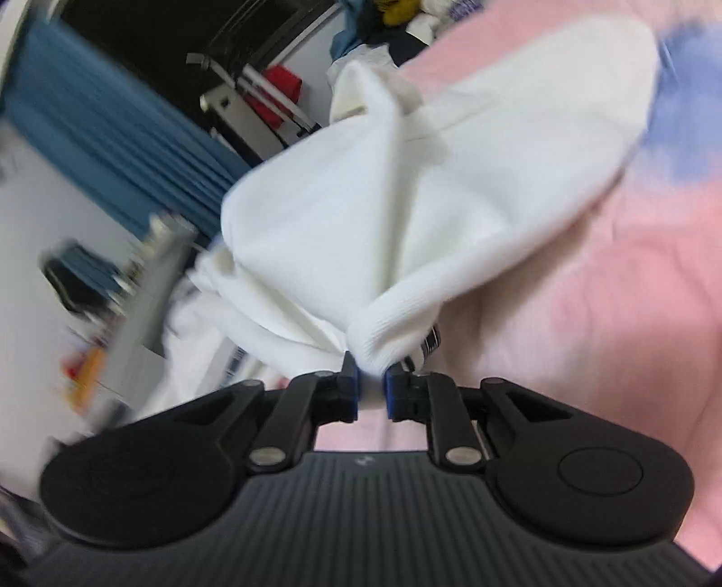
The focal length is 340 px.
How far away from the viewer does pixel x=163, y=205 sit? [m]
1.734 metres
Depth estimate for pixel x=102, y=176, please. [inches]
59.9 inches
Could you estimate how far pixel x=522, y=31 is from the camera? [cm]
31.5 centimetres
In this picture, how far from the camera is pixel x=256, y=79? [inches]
43.4 inches
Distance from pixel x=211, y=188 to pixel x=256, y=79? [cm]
77.4 centimetres
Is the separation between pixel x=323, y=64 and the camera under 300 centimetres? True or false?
True
